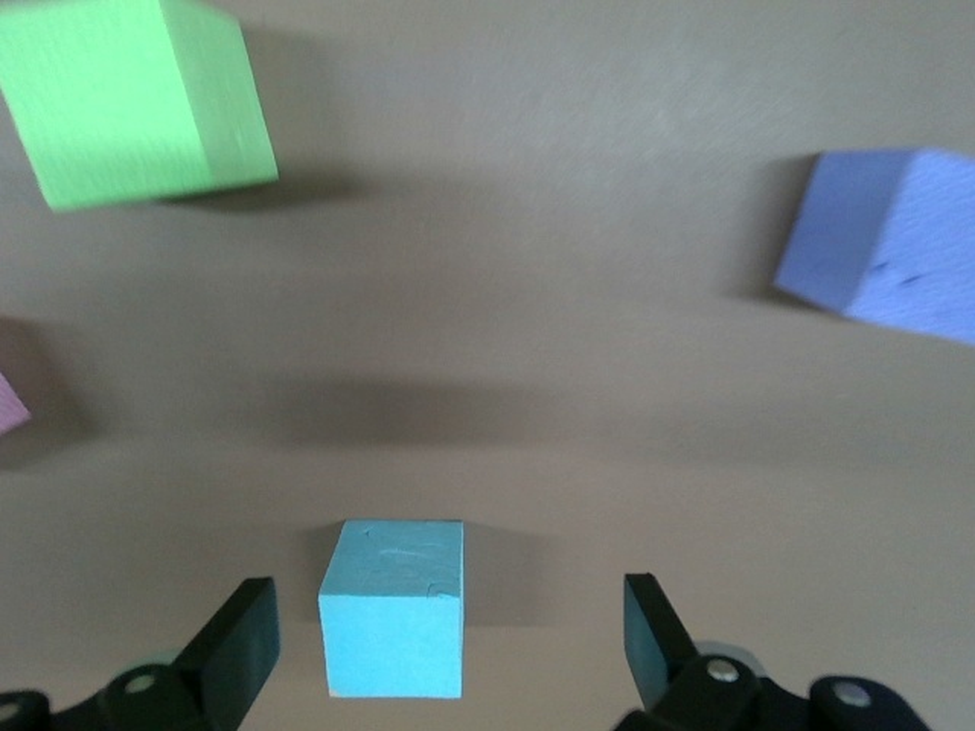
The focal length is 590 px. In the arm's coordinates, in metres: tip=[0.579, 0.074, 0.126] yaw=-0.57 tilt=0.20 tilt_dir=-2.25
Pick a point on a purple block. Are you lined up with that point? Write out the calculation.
Purple block: at (15, 411)
Where the gripper would land: (471, 409)
Offset right in the picture ≈ -0.219 m
Offset up in the picture ≈ 0.002 m
Picture right, in the arm's axes = (cos(yaw), sin(yaw)) = (cos(-0.57), sin(-0.57)) = (0.842, -0.540)
Picture up, in the arm's axes = (-sin(yaw), cos(yaw)) = (0.540, 0.842)
Move = offset right * picture right + offset up * picture up = -0.219 * (0.842, -0.540) + 0.002 * (0.540, 0.842) = (-0.183, 0.120) m
Goal = tip + move = (0.579, 0.074) + (-0.183, 0.120) = (0.396, 0.194) m
Distance to move = sqrt((-0.183)^2 + 0.120^2) = 0.219 m
Lined up (within 0.02 m)? 0.219 >= 0.02, so no
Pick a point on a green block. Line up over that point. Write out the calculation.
Green block: at (133, 102)
Where the gripper would land: (471, 409)
Offset right in the picture ≈ -0.104 m
Offset up in the picture ≈ 0.131 m
Picture right, in the arm's axes = (cos(yaw), sin(yaw)) = (cos(-0.57), sin(-0.57)) = (0.842, -0.540)
Picture up, in the arm's axes = (-sin(yaw), cos(yaw)) = (0.540, 0.842)
Move = offset right * picture right + offset up * picture up = -0.104 * (0.842, -0.540) + 0.131 * (0.540, 0.842) = (-0.017, 0.166) m
Goal = tip + move = (0.579, 0.074) + (-0.017, 0.166) = (0.562, 0.240) m
Distance to move = sqrt((-0.017)^2 + 0.166^2) = 0.167 m
Lined up before moving (within 0.02 m)? 0.167 >= 0.02, so no
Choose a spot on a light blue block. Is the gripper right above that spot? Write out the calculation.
Light blue block: at (390, 597)
Where the gripper would land: (471, 409)
Offset right in the picture ≈ -0.034 m
Offset up in the picture ≈ -0.064 m
Picture right, in the arm's axes = (cos(yaw), sin(yaw)) = (cos(-0.57), sin(-0.57)) = (0.842, -0.540)
Picture up, in the arm's axes = (-sin(yaw), cos(yaw)) = (0.540, 0.842)
Move = offset right * picture right + offset up * picture up = -0.034 * (0.842, -0.540) + (-0.064) * (0.540, 0.842) = (-0.063, -0.036) m
Goal = tip + move = (0.579, 0.074) + (-0.063, -0.036) = (0.516, 0.038) m
Distance to move = sqrt((-0.063)^2 + (-0.036)^2) = 0.073 m
Lined up (within 0.02 m)? 0.073 >= 0.02, so no
